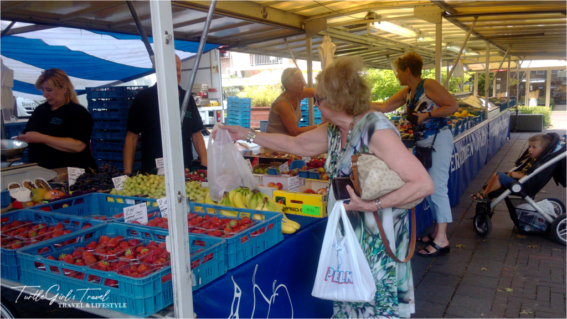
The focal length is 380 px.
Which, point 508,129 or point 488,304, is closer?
point 488,304

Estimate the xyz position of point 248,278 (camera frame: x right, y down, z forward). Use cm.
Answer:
(-17, 59, 190)

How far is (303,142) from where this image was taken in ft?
7.89

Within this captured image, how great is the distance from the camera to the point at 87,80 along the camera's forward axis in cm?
924

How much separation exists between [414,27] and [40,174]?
7.51m

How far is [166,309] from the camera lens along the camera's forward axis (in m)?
1.58

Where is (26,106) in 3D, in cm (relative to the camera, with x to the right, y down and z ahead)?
(-841, -173, 1260)

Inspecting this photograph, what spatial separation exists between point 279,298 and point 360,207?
2.33 ft

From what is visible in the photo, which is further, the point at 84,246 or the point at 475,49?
the point at 475,49

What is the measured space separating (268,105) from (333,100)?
18220 mm

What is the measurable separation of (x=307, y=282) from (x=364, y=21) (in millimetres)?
4799

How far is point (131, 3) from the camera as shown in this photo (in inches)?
124

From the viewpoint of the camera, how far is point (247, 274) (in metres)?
1.90

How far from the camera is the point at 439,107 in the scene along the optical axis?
12.5 feet

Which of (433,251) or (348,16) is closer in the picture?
(433,251)

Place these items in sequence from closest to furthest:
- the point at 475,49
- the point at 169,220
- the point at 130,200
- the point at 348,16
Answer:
1. the point at 169,220
2. the point at 130,200
3. the point at 348,16
4. the point at 475,49

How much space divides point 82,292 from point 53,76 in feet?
8.88

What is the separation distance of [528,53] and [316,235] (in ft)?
49.8

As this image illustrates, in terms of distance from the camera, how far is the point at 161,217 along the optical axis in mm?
2381

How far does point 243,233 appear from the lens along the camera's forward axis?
6.17 feet

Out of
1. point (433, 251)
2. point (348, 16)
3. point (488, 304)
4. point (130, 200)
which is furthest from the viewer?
point (348, 16)

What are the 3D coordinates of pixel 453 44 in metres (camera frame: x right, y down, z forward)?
(4.82, -3.26, 10.91)

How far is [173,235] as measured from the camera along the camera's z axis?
149cm
